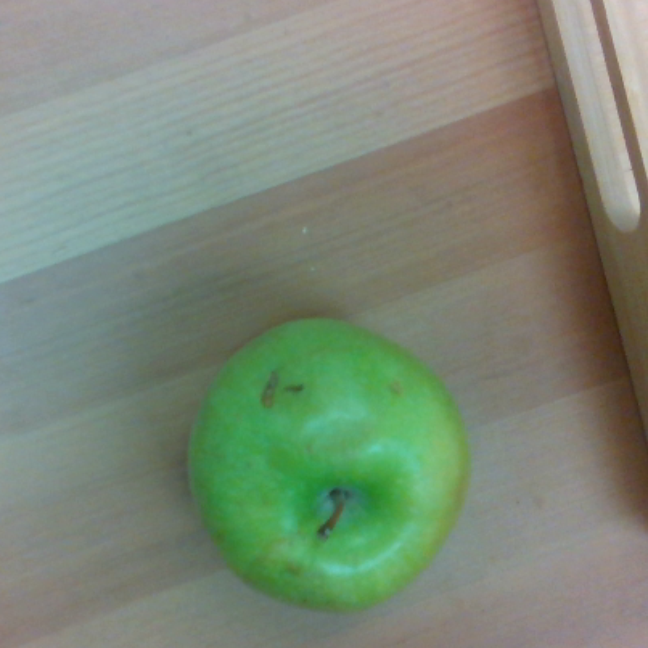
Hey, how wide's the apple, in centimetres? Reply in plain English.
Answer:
That'd be about 6.4 cm.
